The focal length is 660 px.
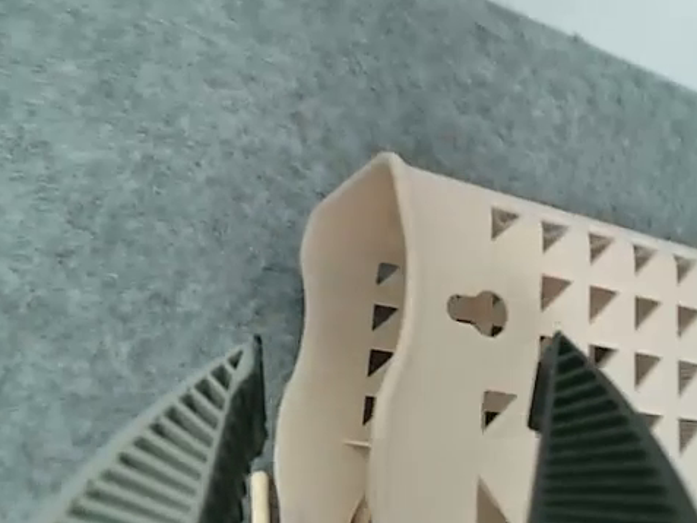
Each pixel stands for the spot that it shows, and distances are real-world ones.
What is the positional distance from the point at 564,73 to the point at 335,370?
0.168m

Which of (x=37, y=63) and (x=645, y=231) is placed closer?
(x=37, y=63)

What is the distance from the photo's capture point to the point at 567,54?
0.949ft

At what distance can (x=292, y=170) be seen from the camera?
0.239 m

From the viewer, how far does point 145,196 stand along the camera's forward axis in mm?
221

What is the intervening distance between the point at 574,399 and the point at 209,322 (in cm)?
13.6

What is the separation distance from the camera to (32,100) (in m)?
0.219

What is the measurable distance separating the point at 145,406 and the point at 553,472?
0.145 meters

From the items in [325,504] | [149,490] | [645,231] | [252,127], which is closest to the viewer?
[149,490]

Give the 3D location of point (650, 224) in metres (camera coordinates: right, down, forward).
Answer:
(0.127, -0.016, 0.280)

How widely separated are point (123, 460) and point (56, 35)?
0.181 metres

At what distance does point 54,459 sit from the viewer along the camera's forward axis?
19.3 centimetres

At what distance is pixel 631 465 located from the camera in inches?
3.67

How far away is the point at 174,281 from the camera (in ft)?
0.712

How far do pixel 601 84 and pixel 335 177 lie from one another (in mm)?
132

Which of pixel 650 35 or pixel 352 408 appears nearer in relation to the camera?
pixel 352 408

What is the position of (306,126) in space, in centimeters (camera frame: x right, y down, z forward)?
(-1.6, -5.0, 24.5)

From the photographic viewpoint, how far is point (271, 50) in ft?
0.816

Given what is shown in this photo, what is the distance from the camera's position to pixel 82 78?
22.5cm

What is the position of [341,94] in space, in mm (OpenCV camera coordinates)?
(-3, -64, 253)

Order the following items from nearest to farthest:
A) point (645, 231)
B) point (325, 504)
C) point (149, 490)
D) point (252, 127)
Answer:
point (149, 490)
point (325, 504)
point (252, 127)
point (645, 231)

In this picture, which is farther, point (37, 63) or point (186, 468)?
point (37, 63)

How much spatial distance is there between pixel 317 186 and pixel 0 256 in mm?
106
